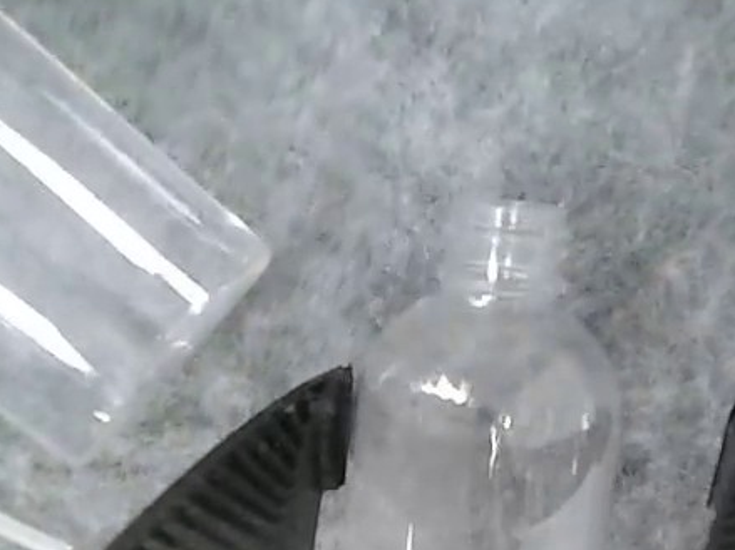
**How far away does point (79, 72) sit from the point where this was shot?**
About 14.0 cm.

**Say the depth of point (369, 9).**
I'd estimate 14.0 cm.

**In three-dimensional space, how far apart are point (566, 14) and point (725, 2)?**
About 3.1 cm, straight-line.

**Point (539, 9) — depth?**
14.0 cm.

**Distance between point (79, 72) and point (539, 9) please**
They're about 8.5 cm apart.

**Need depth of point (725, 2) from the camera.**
About 14.0 cm from the camera.

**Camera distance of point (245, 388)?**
15.1 cm from the camera.

